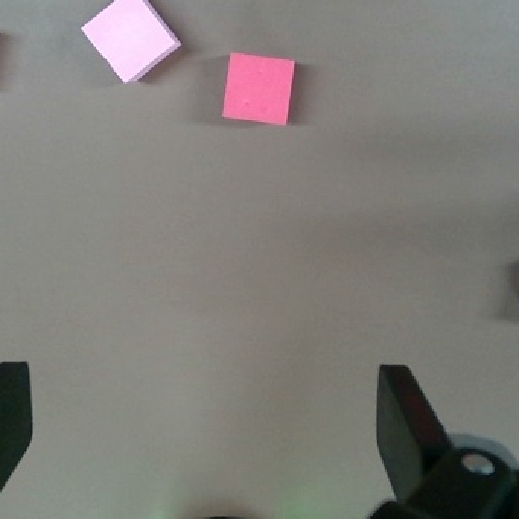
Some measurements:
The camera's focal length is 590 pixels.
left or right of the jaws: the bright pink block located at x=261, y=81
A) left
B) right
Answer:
B)
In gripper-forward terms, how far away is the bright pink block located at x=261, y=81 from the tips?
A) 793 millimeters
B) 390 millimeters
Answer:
B)
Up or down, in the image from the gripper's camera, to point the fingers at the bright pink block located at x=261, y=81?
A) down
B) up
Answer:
B)
